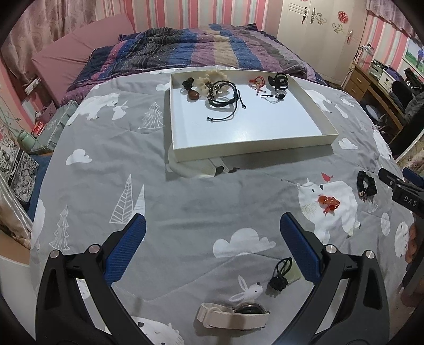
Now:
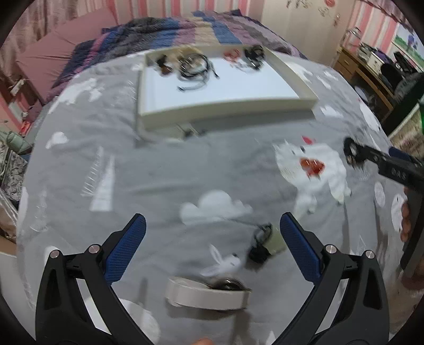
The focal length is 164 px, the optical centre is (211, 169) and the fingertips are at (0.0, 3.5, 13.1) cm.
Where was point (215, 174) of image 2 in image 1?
[245, 212]
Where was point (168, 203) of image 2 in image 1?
[201, 239]
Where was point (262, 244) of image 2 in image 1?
[282, 275]
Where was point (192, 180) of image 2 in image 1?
[224, 217]
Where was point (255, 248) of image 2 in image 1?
[276, 278]
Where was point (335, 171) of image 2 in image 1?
[347, 207]
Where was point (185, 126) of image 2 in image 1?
[216, 161]
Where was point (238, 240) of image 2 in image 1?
[263, 271]
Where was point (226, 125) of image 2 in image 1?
[254, 161]
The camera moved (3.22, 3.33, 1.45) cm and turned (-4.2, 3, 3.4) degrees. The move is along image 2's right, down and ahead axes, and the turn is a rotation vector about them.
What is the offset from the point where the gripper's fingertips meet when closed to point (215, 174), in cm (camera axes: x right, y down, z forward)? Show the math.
Match in image 1: (245, 212)
Lens distortion: small
Without the rotation = (245, 212) rotated by (4.2, -3, -3.4) degrees = (238, 197)
Parallax in x = 238 - 215 = 23 px
Pixels from centre = 238 - 211 = 27 px
Depth = (focal length * move right - pixels from centre * move ahead) / parallax = (164 * 3.22 - 27 * 1.45) / 23 = (528.08 - 39.15) / 23 = 488.93 / 23 = 21.3 cm
Right of the camera = (x - centre x) * depth / focal length = (215 - 211) * 21.3 / 164 = 0.5 cm
Down from the camera = (y - centre y) * depth / focal length = (174 - 169) * 21.3 / 164 = 0.6 cm
Offset = (right, down, depth) - fingertips = (0.5, 0.6, 21.3) - (0.0, 3.5, 13.1) = (0.5, -2.9, 8.2) cm
If I closed now, would that point be between the fingertips? no
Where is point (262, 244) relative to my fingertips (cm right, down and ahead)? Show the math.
Match in image 1: (282, 275)
Lens distortion: too large to triangulate
Depth by eye ≈ 15.4 cm
Right of the camera ≈ 5.3 cm
Down from the camera ≈ 7.9 cm
Offset = (right, down, depth) - fingertips = (5.3, 7.9, 15.4) - (0.0, 3.5, 13.1) = (5.3, 4.4, 2.3) cm
If I closed now, would that point be between the fingertips? no
